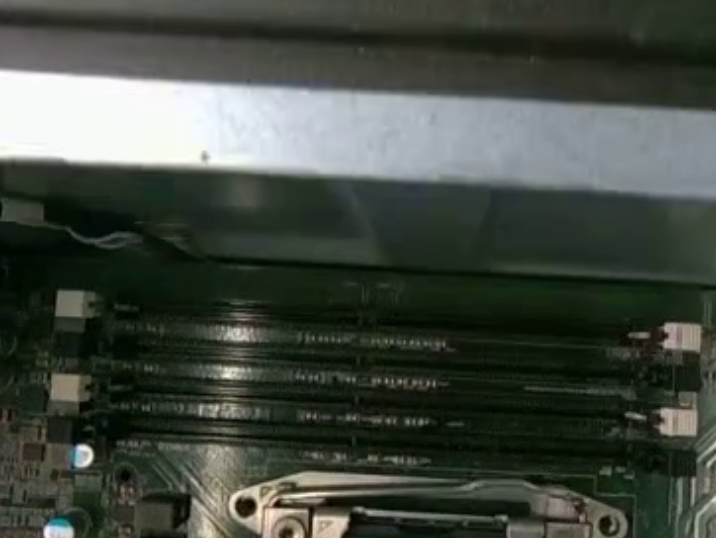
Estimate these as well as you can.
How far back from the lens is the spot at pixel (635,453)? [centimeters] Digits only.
19

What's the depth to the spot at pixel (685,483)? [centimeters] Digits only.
19

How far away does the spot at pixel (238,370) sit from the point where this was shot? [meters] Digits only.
0.21

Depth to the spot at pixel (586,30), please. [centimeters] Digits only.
6

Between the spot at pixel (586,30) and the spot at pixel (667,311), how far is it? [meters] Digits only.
0.16

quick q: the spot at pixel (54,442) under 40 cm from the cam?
yes

